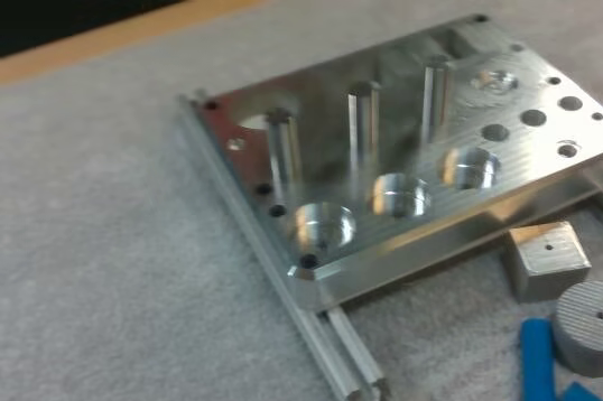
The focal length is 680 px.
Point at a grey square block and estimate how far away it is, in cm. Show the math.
Pixel: (546, 260)
Endpoints: (505, 268), (585, 256)
Size in pixels = sqrt((585 - 505)**2 + (268 - 256)**2) = 81 px
True size ~ 5.0 cm
Distance = focal length * true size / size in pixels = 680 * 5.0 / 81 = 42.0 cm
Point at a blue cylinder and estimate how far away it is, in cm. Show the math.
Pixel: (536, 336)
Endpoints: (523, 374), (553, 373)
Size in pixels = sqrt((553 - 523)**2 + (374 - 373)**2) = 30 px
True size ~ 1.7 cm
Distance = focal length * true size / size in pixels = 680 * 1.7 / 30 = 38.5 cm
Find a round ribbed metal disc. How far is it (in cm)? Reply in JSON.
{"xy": [599, 322], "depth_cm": 39.2}
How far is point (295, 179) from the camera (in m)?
0.427
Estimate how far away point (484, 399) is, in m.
0.392
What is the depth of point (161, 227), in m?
0.482
